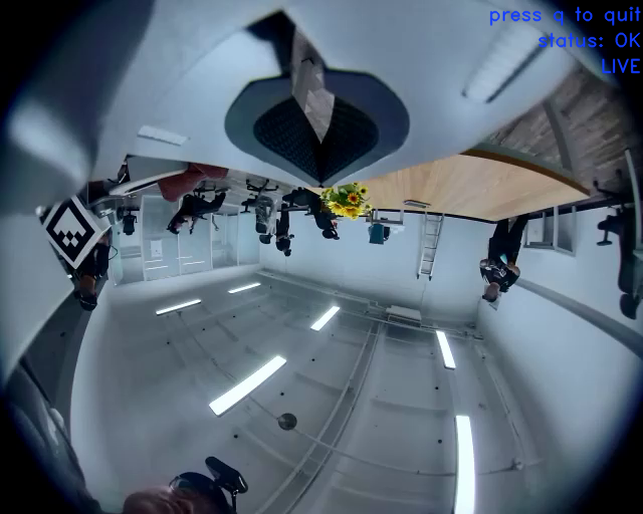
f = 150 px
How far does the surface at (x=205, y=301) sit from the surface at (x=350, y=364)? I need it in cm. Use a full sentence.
In the real scene, the surface at (x=350, y=364) and the surface at (x=205, y=301) are separated by 525 centimetres, point to point.

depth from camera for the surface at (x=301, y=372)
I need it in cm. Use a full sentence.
The distance from the camera to the surface at (x=301, y=372) is 263 centimetres.

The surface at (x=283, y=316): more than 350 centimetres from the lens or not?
yep

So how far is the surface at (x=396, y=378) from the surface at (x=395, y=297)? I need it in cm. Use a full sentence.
A string stretched from the surface at (x=396, y=378) to the surface at (x=395, y=297) would measure 245 centimetres.

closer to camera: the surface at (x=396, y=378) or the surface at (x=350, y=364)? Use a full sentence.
Between the surface at (x=396, y=378) and the surface at (x=350, y=364), the lens is nearest to the surface at (x=396, y=378).

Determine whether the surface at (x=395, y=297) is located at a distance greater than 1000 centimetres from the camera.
nope

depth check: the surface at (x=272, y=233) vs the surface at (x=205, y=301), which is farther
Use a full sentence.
Comparing the surface at (x=272, y=233) with the surface at (x=205, y=301), the object at greater depth is the surface at (x=205, y=301).

